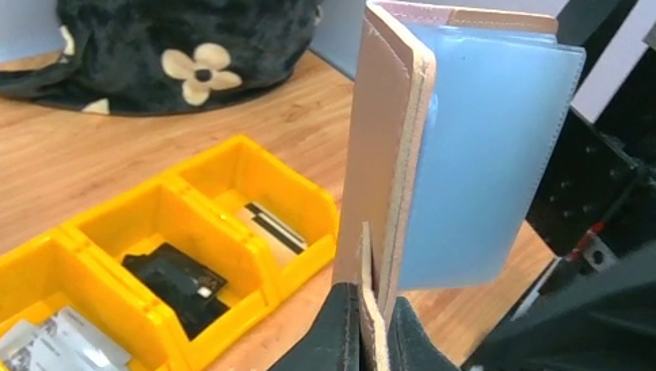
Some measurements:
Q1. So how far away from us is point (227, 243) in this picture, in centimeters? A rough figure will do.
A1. The camera is 60 centimeters from point (227, 243).

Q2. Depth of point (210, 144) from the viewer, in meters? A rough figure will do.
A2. Depth: 0.81 meters.

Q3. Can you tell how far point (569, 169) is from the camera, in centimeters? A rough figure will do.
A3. That's 23 centimeters.

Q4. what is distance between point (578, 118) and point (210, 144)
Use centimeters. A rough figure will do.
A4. Close to 63 centimeters.

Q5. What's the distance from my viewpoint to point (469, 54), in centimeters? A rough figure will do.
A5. Roughly 17 centimeters from the viewpoint.

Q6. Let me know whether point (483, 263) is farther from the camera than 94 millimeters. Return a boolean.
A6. True

